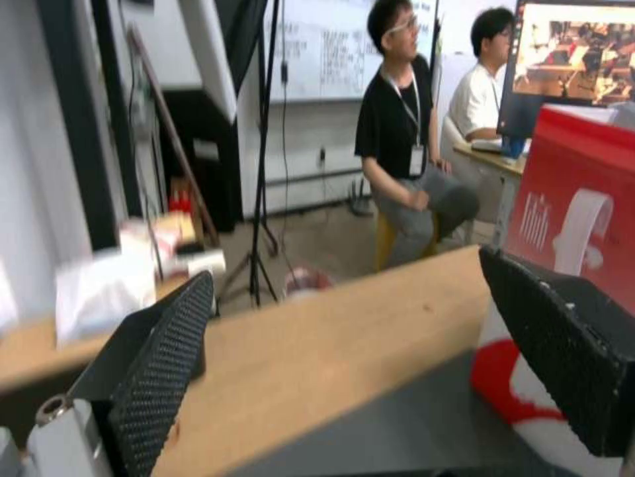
how far away is the surface at x=261, y=402 from the camera in this shot
Report lengths in centimetres. Number only.
43
How far do you reckon the surface at x=336, y=257 is from the surface at x=520, y=47 in centimetres? Number only.
140
What's the depth to the surface at x=206, y=144 in centimetres? Number only.
231
Which sits further from the lens, the surface at x=544, y=419 or the surface at x=336, y=257?
surface at x=336, y=257
From the camera, how far is the surface at x=181, y=126 in centimetres? Number only.
226
Determine whether the surface at x=180, y=38 is located at a distance greater than 93 centimeters from the camera.
yep
